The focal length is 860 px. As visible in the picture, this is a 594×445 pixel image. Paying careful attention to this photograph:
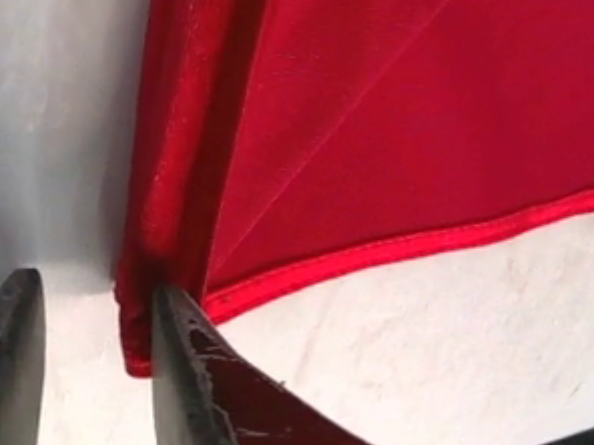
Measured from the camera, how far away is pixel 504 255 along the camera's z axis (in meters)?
0.27

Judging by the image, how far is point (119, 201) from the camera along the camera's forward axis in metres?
0.15

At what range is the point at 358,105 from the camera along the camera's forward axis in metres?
0.18

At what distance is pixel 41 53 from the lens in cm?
12.8

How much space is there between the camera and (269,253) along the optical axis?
7.21 inches

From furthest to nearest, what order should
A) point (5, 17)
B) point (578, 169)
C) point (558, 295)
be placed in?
point (558, 295)
point (578, 169)
point (5, 17)

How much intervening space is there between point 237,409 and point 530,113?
0.519ft

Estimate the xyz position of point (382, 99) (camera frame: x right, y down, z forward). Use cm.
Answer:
(1.6, -2.6, 18.5)

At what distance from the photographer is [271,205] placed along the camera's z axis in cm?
17.5

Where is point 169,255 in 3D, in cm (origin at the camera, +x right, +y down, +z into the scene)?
(-2.4, 0.6, 16.0)

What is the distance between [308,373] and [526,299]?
9.3 cm

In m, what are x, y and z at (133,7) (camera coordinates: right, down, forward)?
(-0.026, -0.035, 0.136)

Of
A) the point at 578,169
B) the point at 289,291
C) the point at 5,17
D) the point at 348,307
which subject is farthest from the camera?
the point at 578,169

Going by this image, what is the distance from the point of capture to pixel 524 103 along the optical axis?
0.22 m

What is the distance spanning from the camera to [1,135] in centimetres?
12.9

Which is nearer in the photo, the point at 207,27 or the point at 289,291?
the point at 207,27

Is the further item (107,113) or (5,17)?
(107,113)

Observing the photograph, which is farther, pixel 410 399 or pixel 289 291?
pixel 410 399

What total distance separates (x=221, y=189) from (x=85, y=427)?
6.1 centimetres

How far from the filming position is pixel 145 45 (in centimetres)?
13.9

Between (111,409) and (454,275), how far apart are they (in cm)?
11.0

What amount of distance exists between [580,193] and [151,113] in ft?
0.53

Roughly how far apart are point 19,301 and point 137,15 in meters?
0.05
